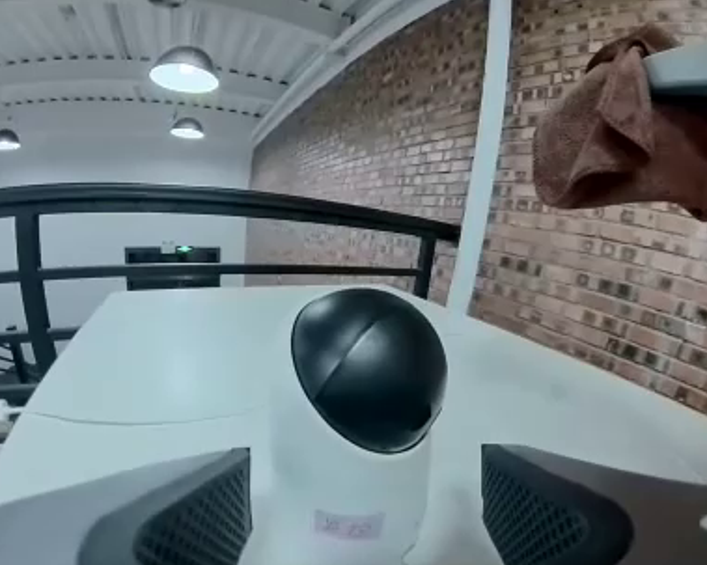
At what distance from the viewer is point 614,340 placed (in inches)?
27.85

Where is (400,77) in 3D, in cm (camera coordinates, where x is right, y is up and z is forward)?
(28.9, 137.1, 166.8)

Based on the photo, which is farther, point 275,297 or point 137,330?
point 275,297

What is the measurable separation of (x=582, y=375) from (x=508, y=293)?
2.885 feet

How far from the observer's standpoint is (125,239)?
15.162 feet

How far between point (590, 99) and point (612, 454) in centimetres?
25.7

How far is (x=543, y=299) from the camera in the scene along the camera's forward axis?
3.097 feet

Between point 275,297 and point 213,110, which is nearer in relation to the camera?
point 275,297

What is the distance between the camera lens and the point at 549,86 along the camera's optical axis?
0.880 metres

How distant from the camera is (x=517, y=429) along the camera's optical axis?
0.179 meters

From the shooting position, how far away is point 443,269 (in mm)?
1386

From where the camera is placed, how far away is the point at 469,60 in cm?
120.2

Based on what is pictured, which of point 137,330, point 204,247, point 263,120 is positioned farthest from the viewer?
point 204,247

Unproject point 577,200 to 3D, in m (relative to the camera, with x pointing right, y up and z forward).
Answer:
(0.144, 0.057, 0.151)

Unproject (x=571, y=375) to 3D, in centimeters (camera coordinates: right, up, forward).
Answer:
(26.5, -10.8, 27.5)

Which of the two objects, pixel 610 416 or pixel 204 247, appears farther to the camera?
pixel 204 247

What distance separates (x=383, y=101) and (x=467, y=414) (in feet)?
6.992

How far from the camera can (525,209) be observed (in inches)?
39.86

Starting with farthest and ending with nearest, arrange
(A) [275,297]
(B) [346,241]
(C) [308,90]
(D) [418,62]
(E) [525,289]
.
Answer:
(C) [308,90] → (B) [346,241] → (D) [418,62] → (E) [525,289] → (A) [275,297]

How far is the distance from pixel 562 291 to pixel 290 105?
3932 mm

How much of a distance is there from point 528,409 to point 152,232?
625.2 cm

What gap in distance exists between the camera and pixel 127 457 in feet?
0.401

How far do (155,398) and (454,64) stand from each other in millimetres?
1813
